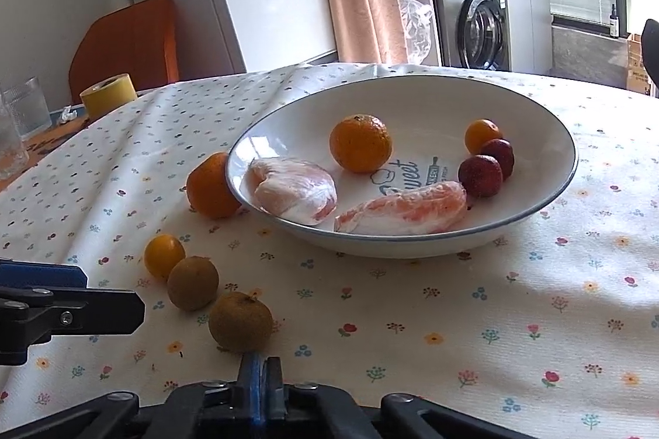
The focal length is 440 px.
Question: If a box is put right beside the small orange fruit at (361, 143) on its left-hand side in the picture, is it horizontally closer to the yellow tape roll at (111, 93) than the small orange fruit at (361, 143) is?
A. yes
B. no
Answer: A

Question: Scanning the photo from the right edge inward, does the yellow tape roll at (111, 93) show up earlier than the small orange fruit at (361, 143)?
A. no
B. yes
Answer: A

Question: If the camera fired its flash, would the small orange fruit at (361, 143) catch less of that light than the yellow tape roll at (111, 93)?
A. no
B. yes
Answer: A

